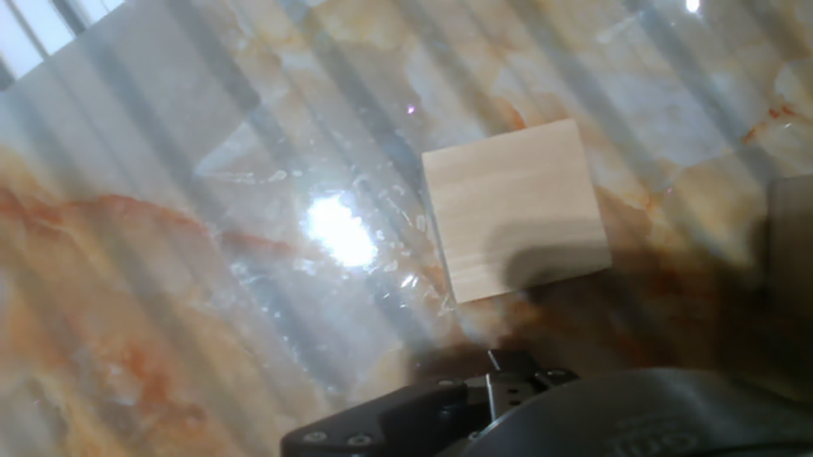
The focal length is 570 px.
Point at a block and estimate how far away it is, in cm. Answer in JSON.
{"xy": [515, 207], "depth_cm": 21.6}
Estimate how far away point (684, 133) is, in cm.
27.4
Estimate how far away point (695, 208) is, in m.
0.272
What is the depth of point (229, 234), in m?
0.274
